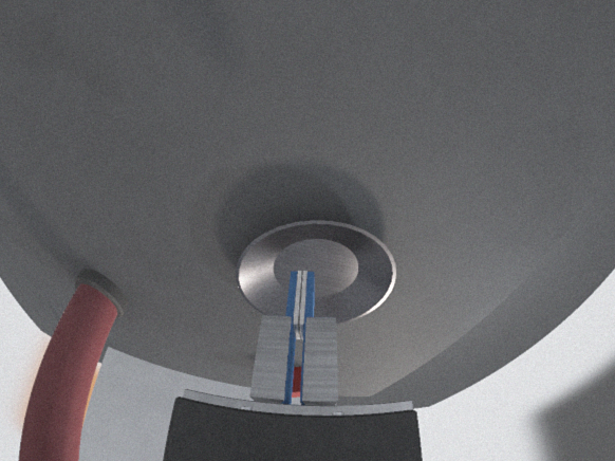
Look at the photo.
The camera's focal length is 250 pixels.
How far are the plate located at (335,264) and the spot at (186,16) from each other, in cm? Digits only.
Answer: 23.1
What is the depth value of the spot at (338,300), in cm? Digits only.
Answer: 25.6
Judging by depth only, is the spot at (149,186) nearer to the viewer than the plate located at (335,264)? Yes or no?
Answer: Yes
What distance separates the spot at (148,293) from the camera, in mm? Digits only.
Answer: 272
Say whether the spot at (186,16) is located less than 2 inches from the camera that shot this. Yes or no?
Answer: No
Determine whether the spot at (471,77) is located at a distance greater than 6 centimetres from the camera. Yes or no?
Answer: Yes
